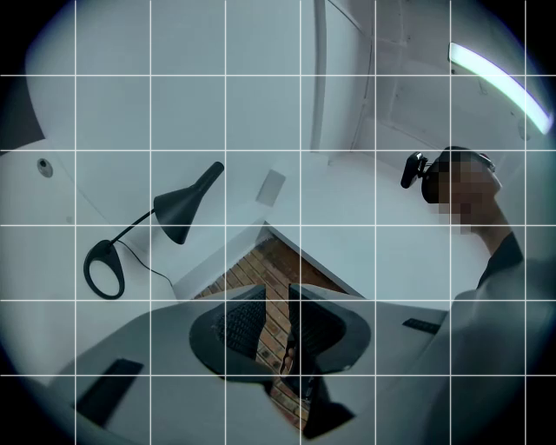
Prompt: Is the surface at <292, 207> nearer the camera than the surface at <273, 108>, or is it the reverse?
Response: The surface at <273, 108>.

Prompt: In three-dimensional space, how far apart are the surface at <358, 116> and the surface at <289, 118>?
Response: 1081mm.

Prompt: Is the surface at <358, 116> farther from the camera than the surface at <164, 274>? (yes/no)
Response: Yes.

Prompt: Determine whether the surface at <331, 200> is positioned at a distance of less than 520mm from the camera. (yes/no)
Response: No.

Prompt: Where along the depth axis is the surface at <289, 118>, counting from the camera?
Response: 653mm.

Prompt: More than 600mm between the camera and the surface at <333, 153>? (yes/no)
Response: Yes.

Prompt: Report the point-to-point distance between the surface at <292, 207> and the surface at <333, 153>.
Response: 801mm.

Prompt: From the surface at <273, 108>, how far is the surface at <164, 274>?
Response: 1005mm.

